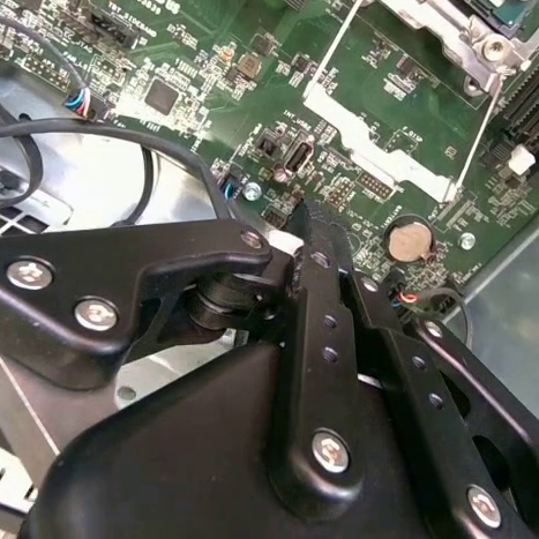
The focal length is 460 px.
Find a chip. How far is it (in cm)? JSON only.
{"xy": [163, 97], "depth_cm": 18.4}
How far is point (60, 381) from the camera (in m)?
0.066
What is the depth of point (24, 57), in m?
0.178
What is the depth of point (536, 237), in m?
0.201
